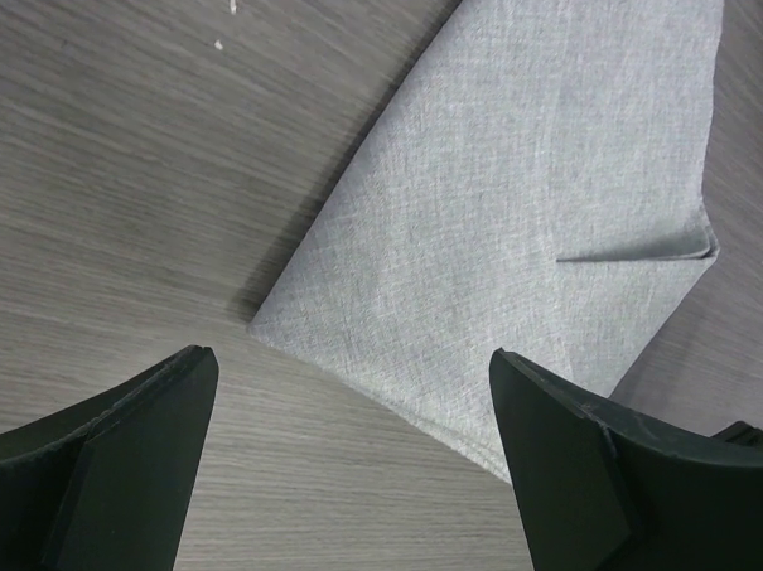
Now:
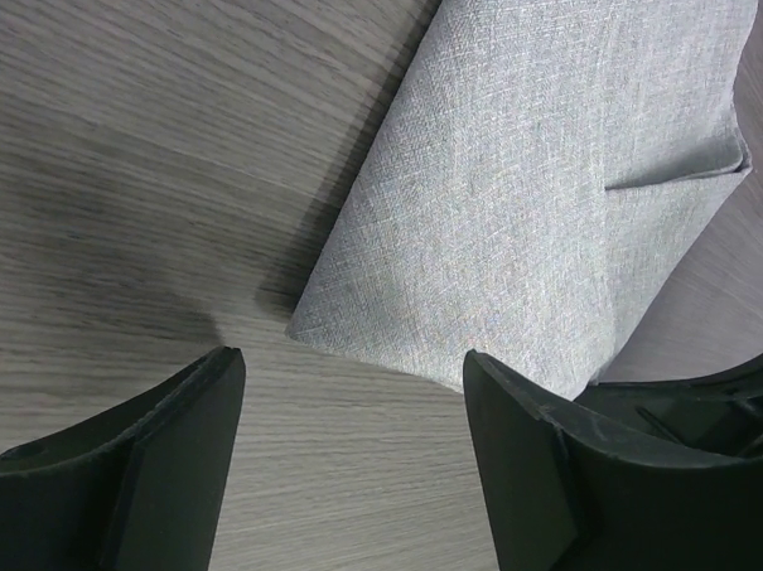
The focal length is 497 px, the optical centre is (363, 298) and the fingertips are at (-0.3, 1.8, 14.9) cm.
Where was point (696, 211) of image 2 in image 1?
[658, 290]
